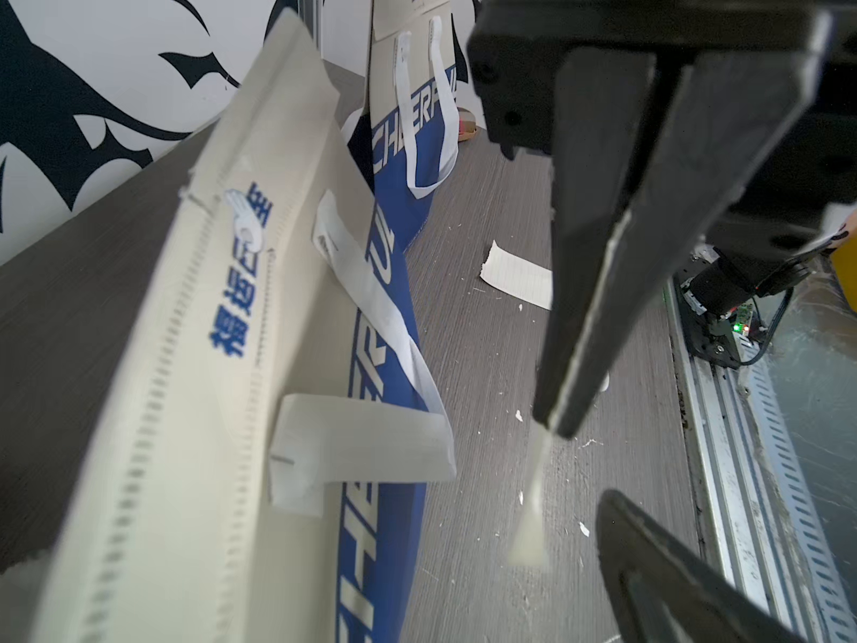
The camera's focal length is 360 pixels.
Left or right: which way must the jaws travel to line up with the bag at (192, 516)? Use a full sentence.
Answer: For alignment with the bag at (192, 516), the direction of travel is left.
